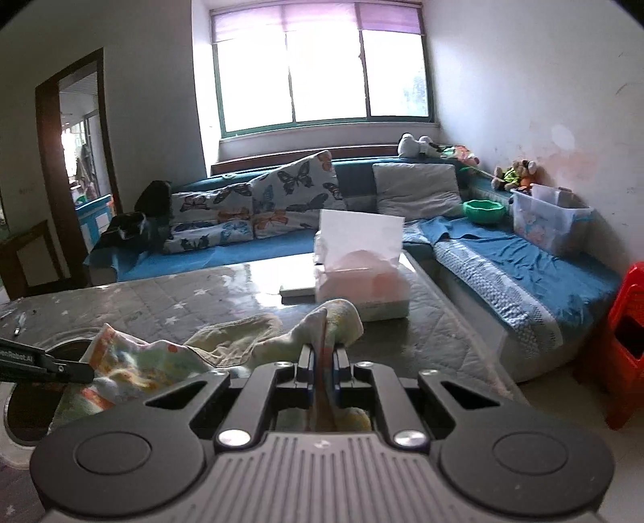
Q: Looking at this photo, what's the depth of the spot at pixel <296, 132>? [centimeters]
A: Approximately 246.1 centimeters.
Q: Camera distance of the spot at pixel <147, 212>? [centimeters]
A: Close to 175.6 centimeters.
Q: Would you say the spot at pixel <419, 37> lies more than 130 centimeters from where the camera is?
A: yes
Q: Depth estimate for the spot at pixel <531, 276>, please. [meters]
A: 1.020 meters, roughly.
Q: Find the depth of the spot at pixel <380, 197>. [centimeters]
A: It's 194.1 centimeters away.
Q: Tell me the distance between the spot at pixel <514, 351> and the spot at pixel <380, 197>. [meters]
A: They're about 1.369 meters apart.
